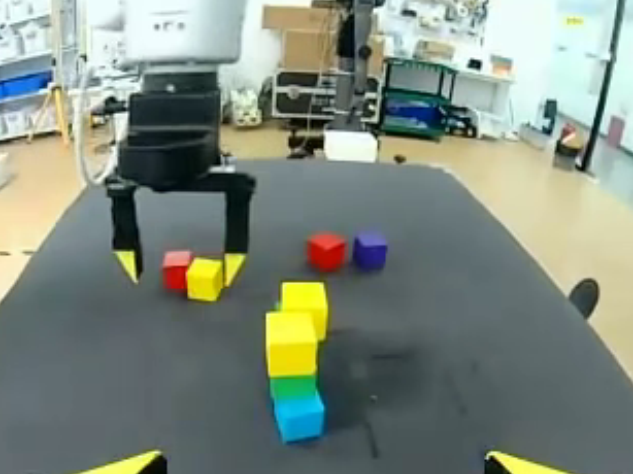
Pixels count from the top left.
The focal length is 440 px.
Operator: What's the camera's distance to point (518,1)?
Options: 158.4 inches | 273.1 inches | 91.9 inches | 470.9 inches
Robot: 158.4 inches
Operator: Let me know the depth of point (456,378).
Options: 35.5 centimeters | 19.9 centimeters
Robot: 35.5 centimeters
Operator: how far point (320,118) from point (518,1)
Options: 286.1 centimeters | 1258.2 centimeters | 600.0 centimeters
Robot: 286.1 centimeters
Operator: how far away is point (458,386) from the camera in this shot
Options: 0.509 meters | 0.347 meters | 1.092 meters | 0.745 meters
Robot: 0.347 meters
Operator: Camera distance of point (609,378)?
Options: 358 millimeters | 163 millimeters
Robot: 358 millimeters
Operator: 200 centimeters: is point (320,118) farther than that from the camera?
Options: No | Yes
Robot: Yes
